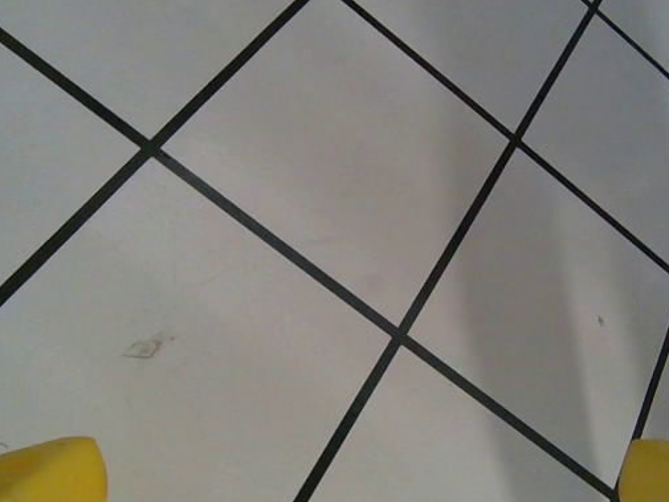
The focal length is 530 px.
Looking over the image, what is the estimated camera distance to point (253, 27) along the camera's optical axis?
0.193 metres

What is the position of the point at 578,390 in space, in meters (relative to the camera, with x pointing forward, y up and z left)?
(0.188, -0.051, -0.090)

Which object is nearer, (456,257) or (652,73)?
(456,257)

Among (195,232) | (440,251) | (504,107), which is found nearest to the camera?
(195,232)

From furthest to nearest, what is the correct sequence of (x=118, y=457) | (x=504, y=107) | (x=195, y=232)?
(x=504, y=107) > (x=195, y=232) > (x=118, y=457)

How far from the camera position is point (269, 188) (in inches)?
6.90

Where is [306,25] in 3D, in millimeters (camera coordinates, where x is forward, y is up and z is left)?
(200, 84, 10)

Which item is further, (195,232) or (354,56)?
(354,56)

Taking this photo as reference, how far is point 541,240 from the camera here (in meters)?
0.204

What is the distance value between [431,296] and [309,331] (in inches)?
1.81

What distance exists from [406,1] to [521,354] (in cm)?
14.9

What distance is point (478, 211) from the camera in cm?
19.9

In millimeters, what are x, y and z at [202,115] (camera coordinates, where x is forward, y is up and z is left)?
(176, 44, 43)

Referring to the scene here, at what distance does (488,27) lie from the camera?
0.230 meters

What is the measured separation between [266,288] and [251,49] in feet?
0.285

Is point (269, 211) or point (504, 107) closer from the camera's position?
point (269, 211)

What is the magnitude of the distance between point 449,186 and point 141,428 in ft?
0.437

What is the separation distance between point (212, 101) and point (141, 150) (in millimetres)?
30

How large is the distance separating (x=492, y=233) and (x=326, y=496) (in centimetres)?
11.0

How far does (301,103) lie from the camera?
0.620ft

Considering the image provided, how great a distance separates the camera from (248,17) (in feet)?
0.634

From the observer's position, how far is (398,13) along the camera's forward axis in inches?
8.50

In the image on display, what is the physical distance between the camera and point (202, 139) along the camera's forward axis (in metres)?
0.173
